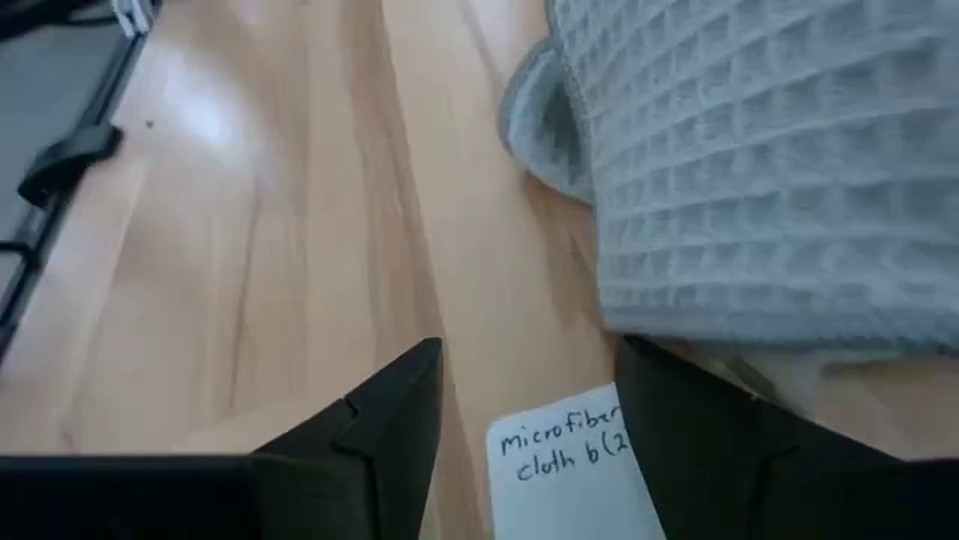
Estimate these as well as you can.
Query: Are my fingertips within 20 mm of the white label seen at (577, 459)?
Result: no
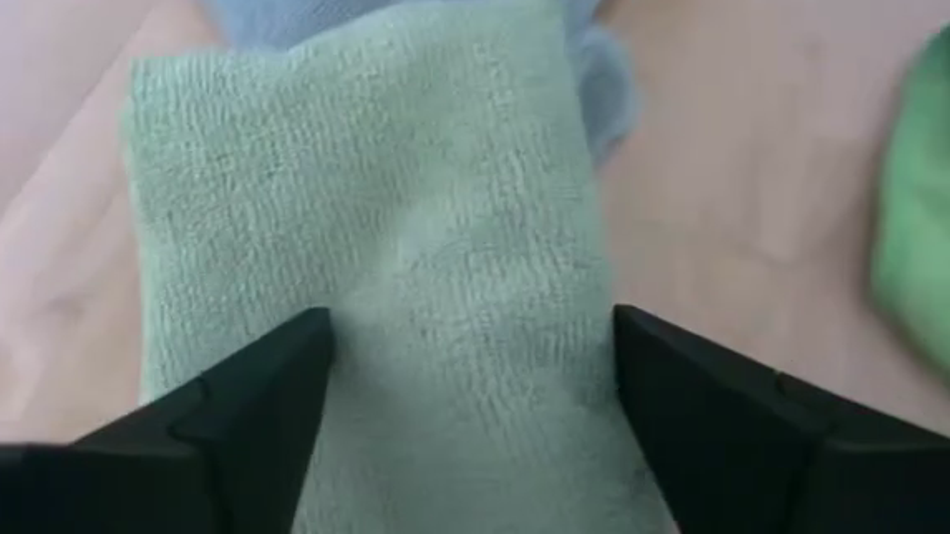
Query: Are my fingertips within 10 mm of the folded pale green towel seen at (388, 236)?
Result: no
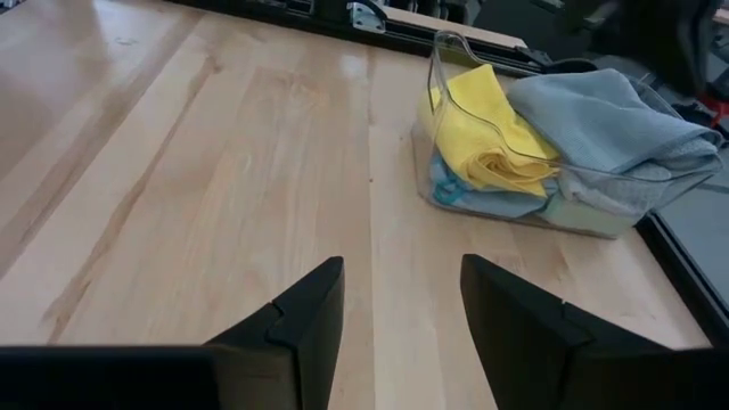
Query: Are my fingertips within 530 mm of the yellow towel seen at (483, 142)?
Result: yes
